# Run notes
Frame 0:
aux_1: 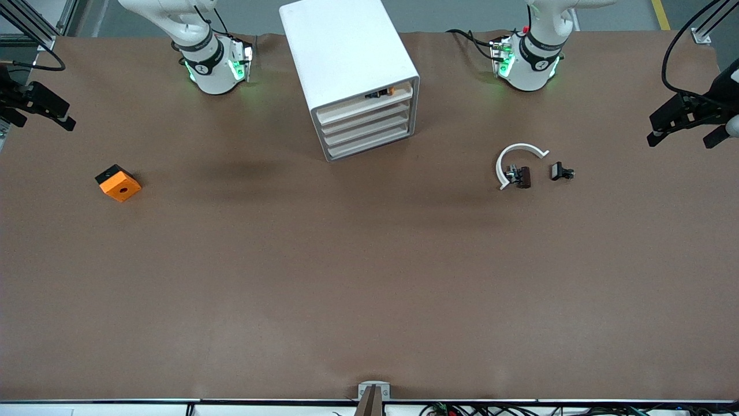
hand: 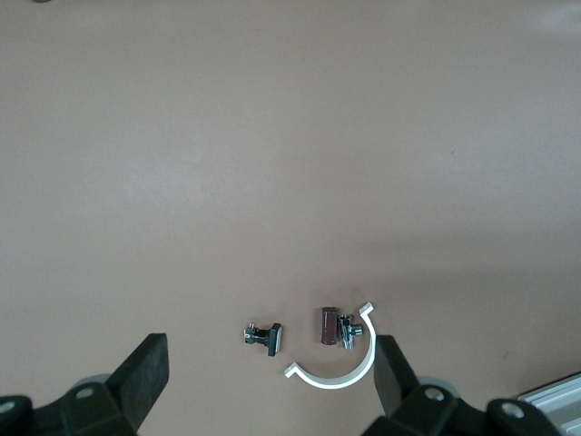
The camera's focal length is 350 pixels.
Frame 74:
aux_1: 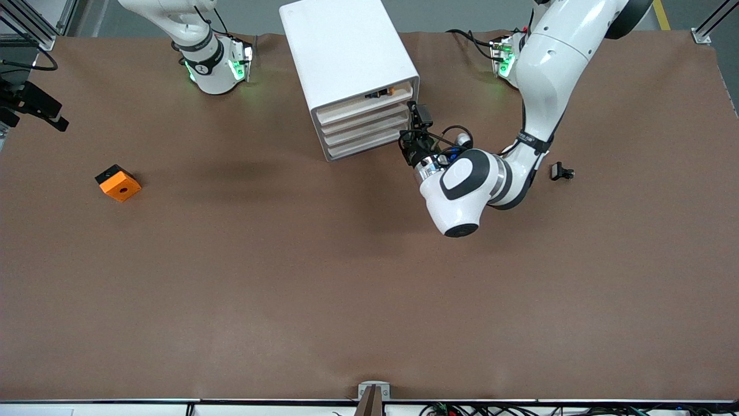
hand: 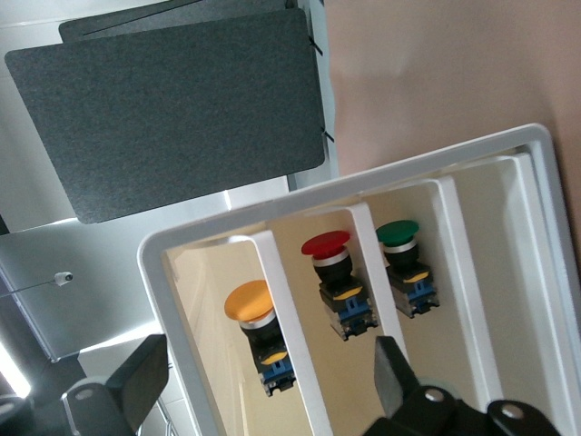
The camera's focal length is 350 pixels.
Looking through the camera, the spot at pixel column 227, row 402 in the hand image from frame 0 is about 65.1cm away.
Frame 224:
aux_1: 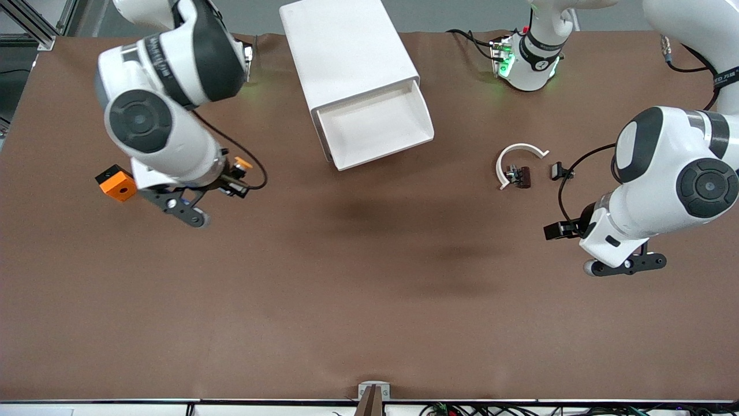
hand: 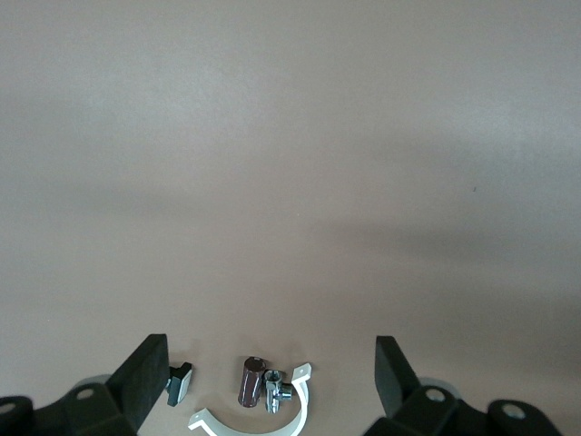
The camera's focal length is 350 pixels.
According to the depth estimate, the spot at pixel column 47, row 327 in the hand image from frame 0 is 64.8cm from the camera.
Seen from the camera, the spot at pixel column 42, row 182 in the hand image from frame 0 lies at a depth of 63.3cm.
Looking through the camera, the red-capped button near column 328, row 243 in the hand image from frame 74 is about 26.3cm away.
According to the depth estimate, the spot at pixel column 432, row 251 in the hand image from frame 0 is 63.0cm from the camera.
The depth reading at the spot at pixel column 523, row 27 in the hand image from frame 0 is 60.7cm.
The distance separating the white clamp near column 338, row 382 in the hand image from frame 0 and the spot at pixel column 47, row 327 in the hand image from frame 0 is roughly 54.5cm.
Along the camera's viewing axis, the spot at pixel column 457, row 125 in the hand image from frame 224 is 38.4cm out.
